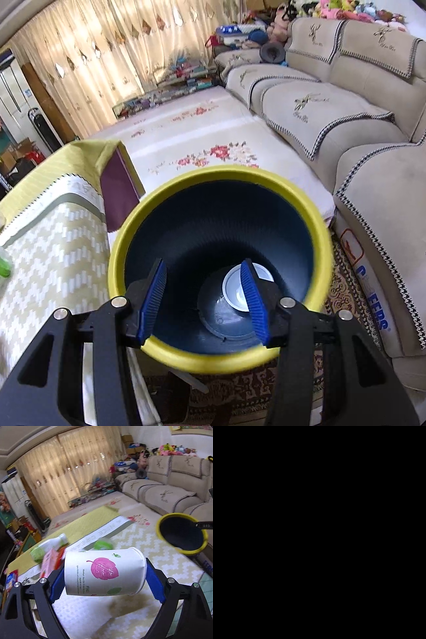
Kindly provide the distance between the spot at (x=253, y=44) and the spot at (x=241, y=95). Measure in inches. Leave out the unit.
28.7

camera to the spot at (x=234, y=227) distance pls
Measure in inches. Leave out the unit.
12.1

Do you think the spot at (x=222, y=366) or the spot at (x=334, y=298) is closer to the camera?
spot at (x=222, y=366)

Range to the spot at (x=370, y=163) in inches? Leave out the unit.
19.1

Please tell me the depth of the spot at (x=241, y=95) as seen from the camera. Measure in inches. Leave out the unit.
54.9

